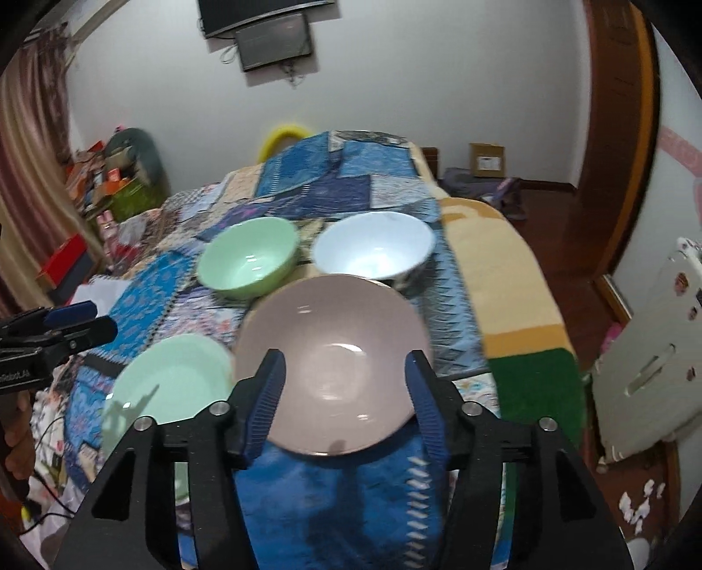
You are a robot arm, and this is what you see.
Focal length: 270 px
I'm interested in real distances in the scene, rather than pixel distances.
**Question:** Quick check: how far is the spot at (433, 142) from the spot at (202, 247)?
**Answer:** about 151.2 cm

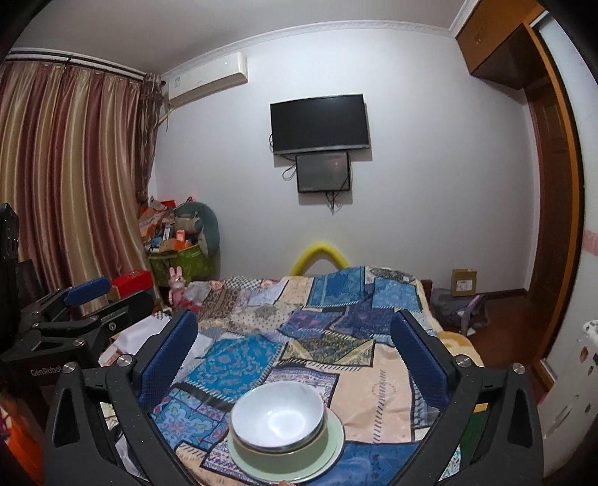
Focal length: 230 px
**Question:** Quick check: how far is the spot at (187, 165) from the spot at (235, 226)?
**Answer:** about 79.6 cm

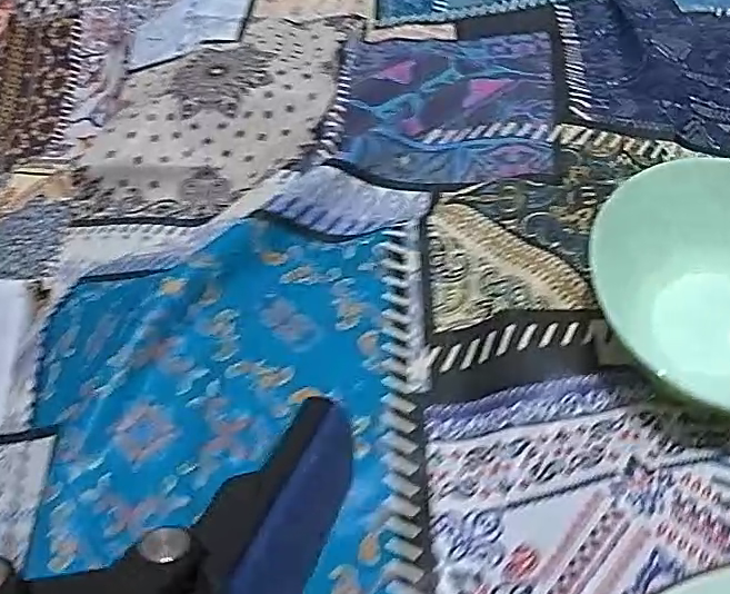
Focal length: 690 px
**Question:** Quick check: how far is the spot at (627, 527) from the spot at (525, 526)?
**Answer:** about 4.3 cm

